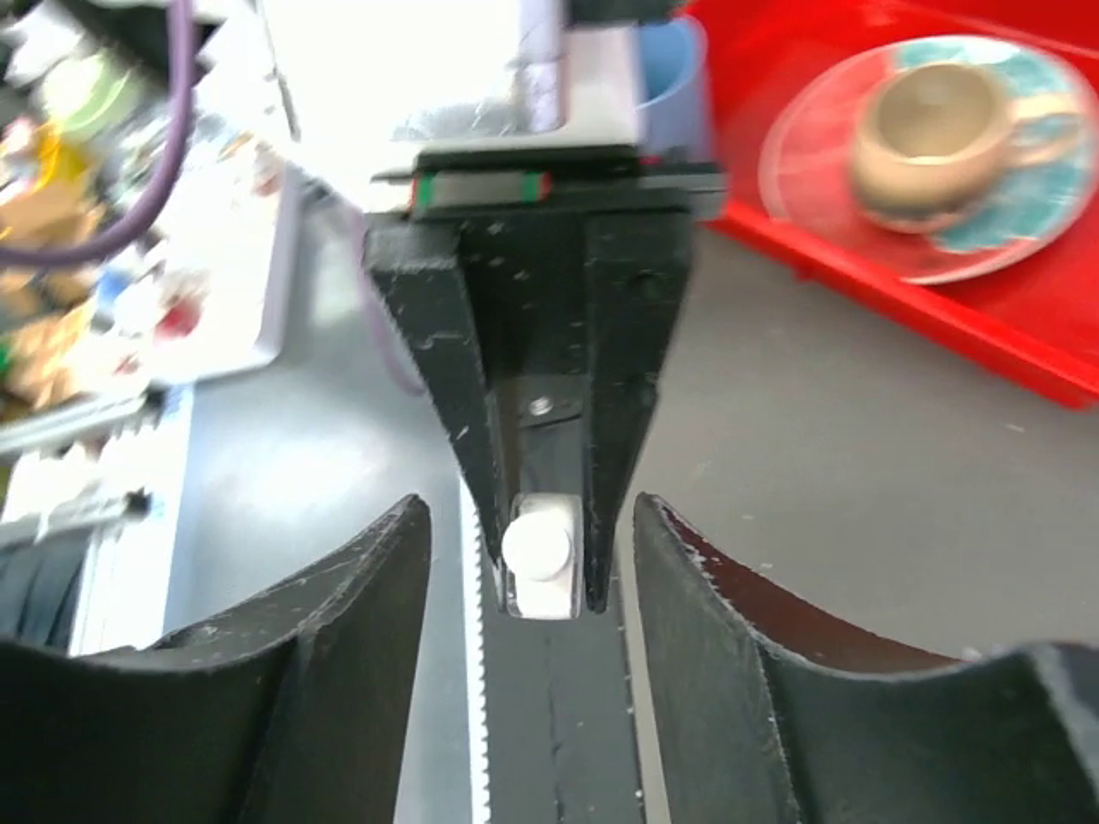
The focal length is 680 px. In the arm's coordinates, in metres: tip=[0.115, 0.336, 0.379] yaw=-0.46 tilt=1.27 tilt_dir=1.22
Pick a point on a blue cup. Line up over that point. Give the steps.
Blue cup: at (673, 110)
Going straight down, the gripper lands at: (579, 539)
Error right in the picture ≈ 0.014 m
Error up in the picture ≈ 0.357 m
Picture right, in the arm's axes = (cos(yaw), sin(yaw)) = (cos(-0.46), sin(-0.46)) = (0.896, -0.444)
Picture up, in the arm's axes = (-sin(yaw), cos(yaw)) = (0.444, 0.896)
Move = error right · picture right + error up · picture up = 0.014 · (0.896, -0.444) + 0.357 · (0.444, 0.896) = (0.171, 0.314) m
New position = tip + move = (0.115, 0.336) + (0.171, 0.314) = (0.286, 0.650) m
Length of the move = √(0.171² + 0.314²) = 0.358 m
Lined up to begin with (within 0.02 m)? 0.358 ≥ 0.02, so no
